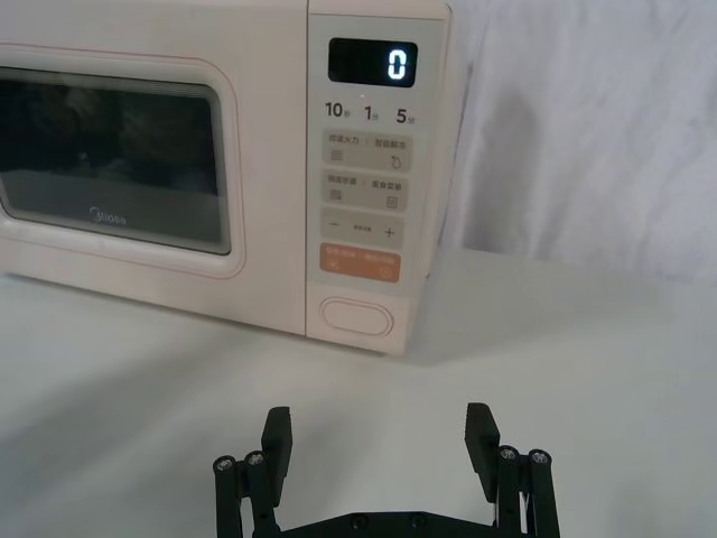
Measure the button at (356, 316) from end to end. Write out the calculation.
True span: about 5.7 cm
Edge pixels: (319, 309), (392, 323)
Apparent span = sqrt((392 - 319)^2 + (323 - 309)^2) = 74 px
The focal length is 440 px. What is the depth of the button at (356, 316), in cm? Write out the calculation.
Depth = focal length * true span / apparent span = 440 * 5.7 / 74 = 33.9 cm
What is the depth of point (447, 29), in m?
0.24
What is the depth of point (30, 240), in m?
0.39
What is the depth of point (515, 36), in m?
0.53
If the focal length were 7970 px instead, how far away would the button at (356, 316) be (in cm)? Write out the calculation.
Depth = focal length * true span / apparent span = 7970 * 5.7 / 74 = 613.9 cm
